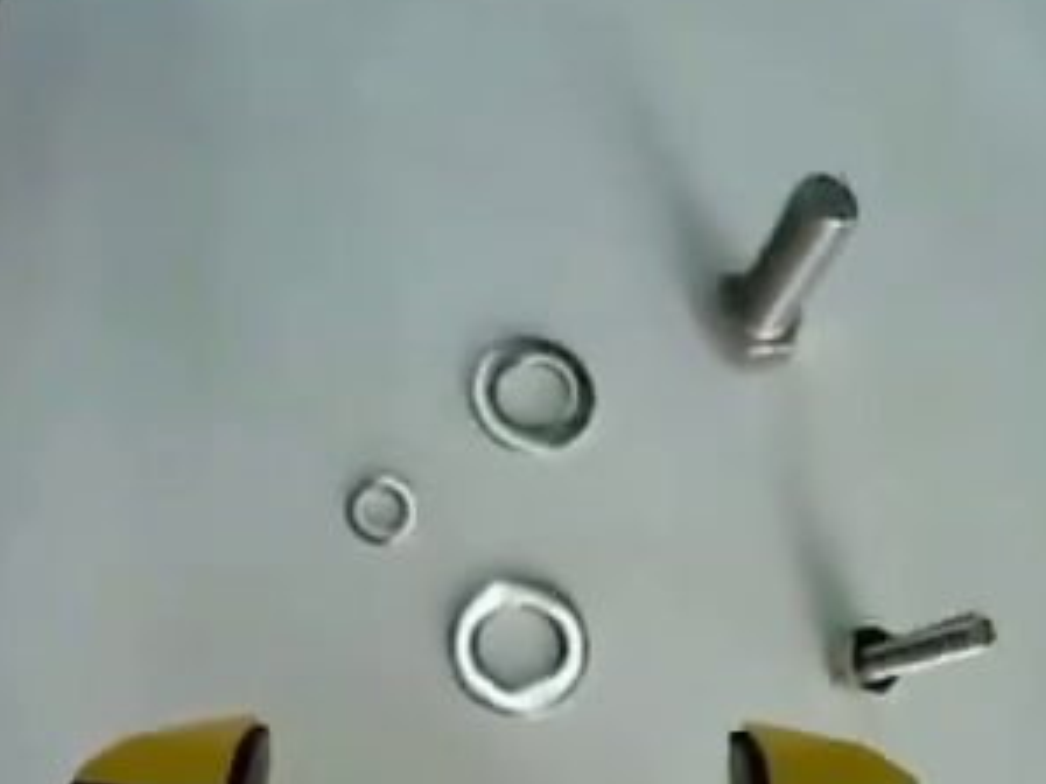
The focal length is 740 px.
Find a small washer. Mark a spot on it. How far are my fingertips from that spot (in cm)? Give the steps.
Where the fingertips would meet: at (490, 751), depth ~ 12.5 cm
Small washer: at (512, 358), depth ~ 21.7 cm
Forward = object depth - fingertip depth = 21.7 - 12.5 = 9.2 cm
Right of the fingertips ~ 0.9 cm
Down from the fingertips ~ -7.7 cm
Straight-line distance = sqrt(forward**2 + right**2 + down**2) = sqrt(9.2**2 + 0.9**2 + (-7.7)**2) = 12.0 cm
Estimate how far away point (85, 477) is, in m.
0.199
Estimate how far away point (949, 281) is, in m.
0.239
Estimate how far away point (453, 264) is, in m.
0.232
